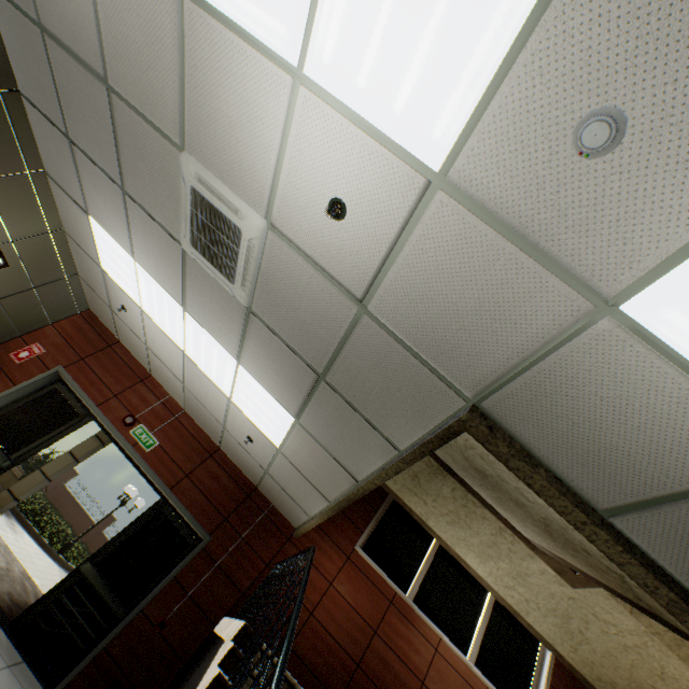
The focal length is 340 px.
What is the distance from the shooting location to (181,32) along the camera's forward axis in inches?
89.2

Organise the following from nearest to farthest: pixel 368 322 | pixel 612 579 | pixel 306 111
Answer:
1. pixel 306 111
2. pixel 368 322
3. pixel 612 579

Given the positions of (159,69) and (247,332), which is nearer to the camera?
(159,69)

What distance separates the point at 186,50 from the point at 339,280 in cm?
182

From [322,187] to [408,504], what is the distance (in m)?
6.34

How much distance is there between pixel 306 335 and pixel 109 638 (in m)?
5.04

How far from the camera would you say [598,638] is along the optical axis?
5395 millimetres

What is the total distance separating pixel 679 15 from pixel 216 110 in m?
2.42

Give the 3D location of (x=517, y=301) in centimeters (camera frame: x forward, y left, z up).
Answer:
(181, -91, 22)

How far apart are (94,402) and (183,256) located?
13.5ft

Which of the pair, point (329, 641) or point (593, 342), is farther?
point (329, 641)

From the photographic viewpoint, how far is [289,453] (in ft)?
15.1

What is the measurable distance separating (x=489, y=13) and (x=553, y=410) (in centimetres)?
190

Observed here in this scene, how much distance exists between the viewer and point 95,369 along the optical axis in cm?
643

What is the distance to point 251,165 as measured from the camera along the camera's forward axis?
2453mm

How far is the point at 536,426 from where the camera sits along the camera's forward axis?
6.92 ft

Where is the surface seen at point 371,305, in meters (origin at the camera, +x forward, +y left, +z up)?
(2.42, -0.19, 0.28)

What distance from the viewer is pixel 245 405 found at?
15.3ft

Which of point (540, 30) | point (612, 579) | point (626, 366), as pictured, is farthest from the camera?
point (612, 579)

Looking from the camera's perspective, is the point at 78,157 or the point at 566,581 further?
the point at 566,581

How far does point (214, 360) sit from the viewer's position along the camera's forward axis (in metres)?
4.54

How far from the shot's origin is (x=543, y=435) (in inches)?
83.1

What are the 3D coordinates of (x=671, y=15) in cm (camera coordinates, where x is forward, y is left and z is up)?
(108, -103, 103)
